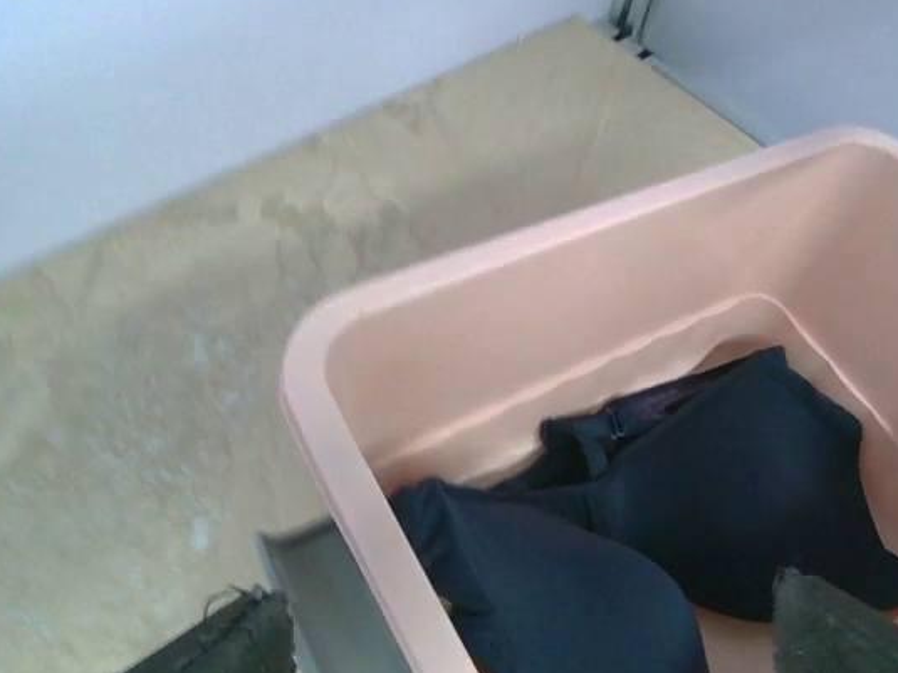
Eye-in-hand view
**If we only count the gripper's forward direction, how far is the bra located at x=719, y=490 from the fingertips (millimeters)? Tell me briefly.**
197 millimeters forward.

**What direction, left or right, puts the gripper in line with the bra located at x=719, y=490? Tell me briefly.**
Looks like right.

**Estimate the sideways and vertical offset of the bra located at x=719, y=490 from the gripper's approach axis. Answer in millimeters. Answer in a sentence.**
The gripper should go 95 millimeters right and 111 millimeters down.

